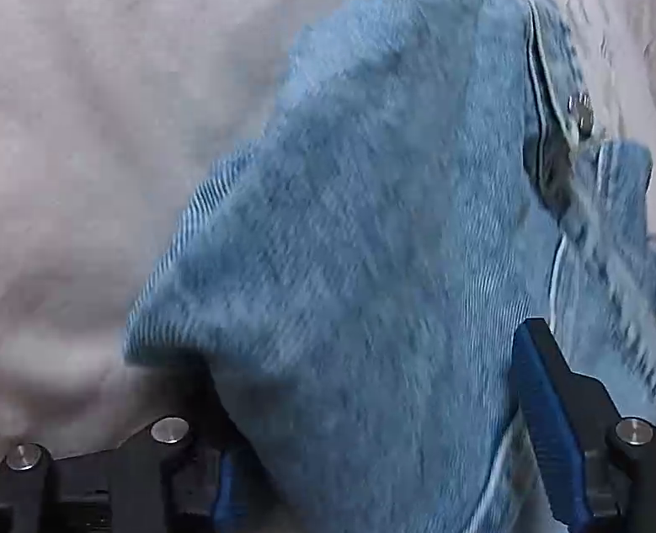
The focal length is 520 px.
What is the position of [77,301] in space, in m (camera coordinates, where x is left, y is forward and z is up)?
(0.046, 0.087, -0.008)

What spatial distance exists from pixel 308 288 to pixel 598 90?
1.408ft

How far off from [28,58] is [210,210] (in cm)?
4.7

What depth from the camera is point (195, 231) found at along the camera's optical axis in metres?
0.086

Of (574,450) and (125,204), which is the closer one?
(574,450)

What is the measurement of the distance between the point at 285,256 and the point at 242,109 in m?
0.048

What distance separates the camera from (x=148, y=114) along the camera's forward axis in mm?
100

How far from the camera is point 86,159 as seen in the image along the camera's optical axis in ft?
0.295

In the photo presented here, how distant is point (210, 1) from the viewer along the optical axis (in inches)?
4.42

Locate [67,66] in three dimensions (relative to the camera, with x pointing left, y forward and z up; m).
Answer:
(0.052, 0.087, 0.037)

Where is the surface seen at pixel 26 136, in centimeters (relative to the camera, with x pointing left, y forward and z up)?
(5.6, 8.1, 2.1)

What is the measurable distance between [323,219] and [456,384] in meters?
0.045

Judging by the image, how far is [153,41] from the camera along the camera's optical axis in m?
0.101

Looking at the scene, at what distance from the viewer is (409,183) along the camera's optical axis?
0.345ft

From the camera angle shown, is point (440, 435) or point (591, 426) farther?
point (440, 435)

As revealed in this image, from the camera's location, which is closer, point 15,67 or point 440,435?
point 15,67

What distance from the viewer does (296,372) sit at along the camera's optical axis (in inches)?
3.30

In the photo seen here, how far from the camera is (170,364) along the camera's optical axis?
0.088 meters

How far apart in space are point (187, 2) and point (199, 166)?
0.131ft

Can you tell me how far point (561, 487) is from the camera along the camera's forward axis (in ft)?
0.247

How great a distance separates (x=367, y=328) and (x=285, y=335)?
0.056 feet
